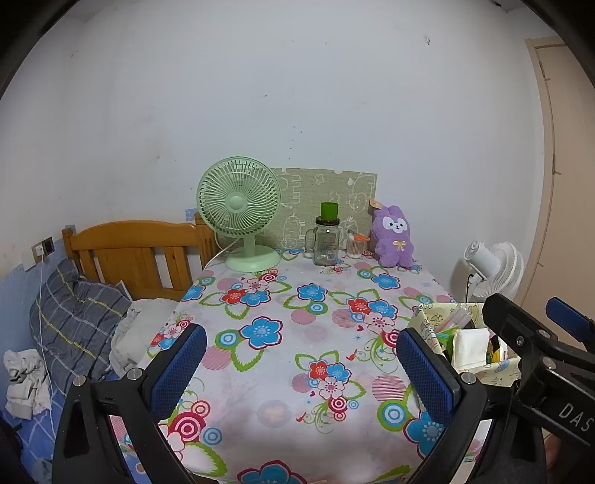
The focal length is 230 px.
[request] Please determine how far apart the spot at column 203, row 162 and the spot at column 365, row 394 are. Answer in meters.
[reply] 0.783 m
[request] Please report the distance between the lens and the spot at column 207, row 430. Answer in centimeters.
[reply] 22.1 cm
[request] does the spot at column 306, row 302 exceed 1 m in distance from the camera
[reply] Nope
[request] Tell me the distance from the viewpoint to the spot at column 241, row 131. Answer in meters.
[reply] 0.646 m
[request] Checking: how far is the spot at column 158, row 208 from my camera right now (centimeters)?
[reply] 73.1 cm
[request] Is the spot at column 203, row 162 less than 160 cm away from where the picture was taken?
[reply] Yep
